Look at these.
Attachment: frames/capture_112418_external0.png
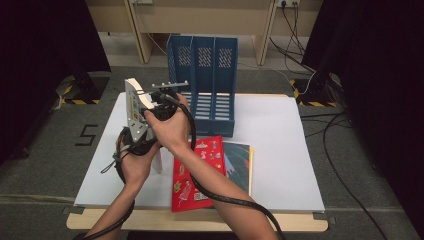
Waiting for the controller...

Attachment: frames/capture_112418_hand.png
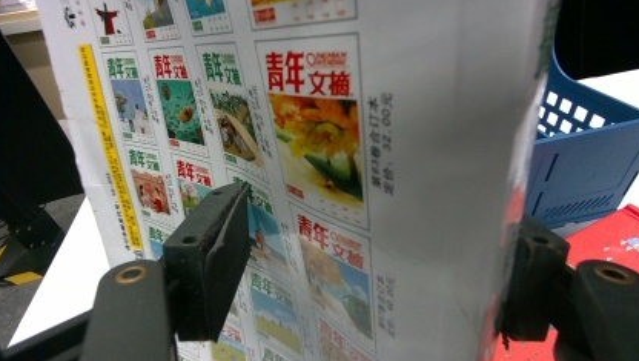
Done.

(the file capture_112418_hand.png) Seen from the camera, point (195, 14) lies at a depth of 89 mm.
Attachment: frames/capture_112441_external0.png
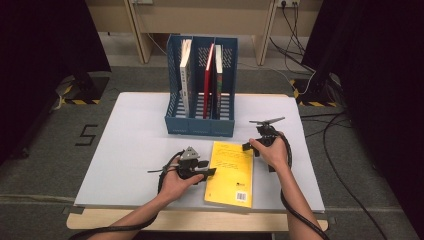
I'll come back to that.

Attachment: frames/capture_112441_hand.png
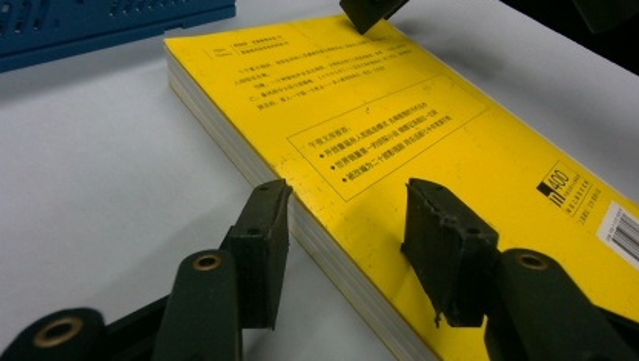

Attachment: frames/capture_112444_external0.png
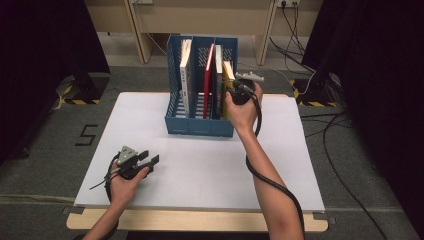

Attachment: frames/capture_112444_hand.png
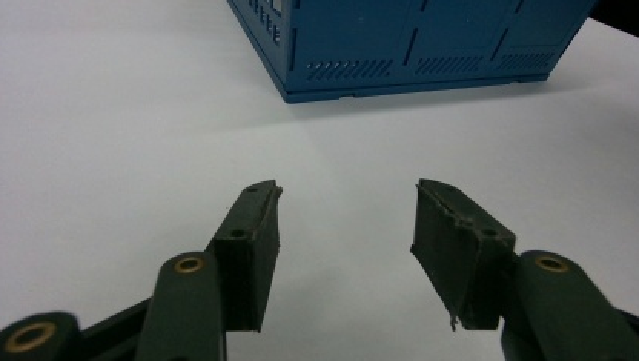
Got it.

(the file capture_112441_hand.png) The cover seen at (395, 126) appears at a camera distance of 147 mm.
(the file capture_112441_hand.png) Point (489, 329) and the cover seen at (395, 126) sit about 95 mm from each other.
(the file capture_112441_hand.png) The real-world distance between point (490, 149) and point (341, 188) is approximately 95 mm.
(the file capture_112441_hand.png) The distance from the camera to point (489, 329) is 69 mm.
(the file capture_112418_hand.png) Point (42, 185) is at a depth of 1228 mm.
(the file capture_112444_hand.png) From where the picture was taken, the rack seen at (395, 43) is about 217 mm away.
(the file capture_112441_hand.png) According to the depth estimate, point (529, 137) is 175 mm from the camera.
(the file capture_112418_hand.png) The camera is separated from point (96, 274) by 297 mm.
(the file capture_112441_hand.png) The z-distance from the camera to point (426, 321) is 85 mm.
